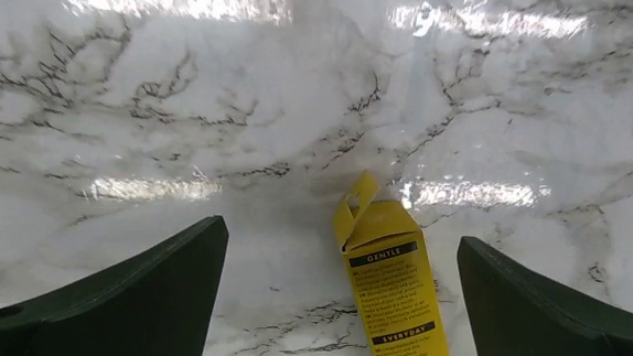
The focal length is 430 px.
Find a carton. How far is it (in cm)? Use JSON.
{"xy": [378, 236], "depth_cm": 16.6}
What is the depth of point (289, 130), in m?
0.19
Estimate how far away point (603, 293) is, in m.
0.23
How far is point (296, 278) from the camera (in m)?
0.21
